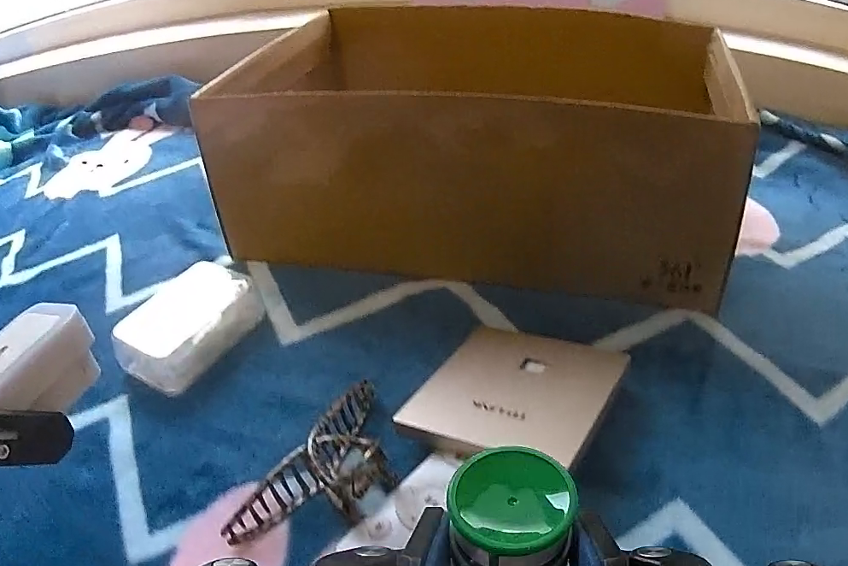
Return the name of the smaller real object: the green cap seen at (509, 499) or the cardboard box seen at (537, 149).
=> green cap
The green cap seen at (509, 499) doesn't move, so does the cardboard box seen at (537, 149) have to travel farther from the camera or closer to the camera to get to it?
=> closer
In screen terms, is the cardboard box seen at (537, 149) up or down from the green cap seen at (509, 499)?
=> up
